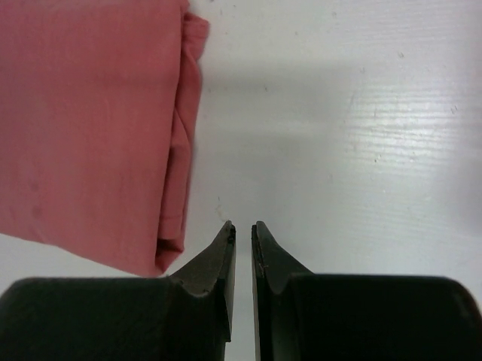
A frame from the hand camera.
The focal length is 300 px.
Q: If you want to line up with the cloth at (x=101, y=78), is it a left or a right move?
A: left
Q: Would the cloth at (x=101, y=78) remain out ahead of the end effector after it moves 28 cm forward? Yes or no?
A: no
